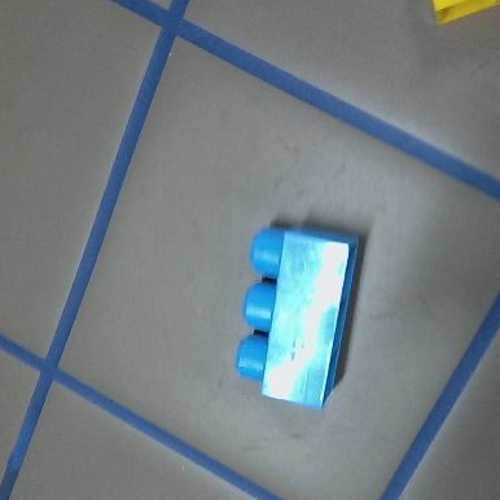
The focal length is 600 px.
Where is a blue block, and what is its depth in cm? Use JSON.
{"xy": [298, 306], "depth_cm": 32.0}
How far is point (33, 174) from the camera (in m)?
0.373
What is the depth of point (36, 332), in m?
0.397
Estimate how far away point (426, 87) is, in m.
0.316
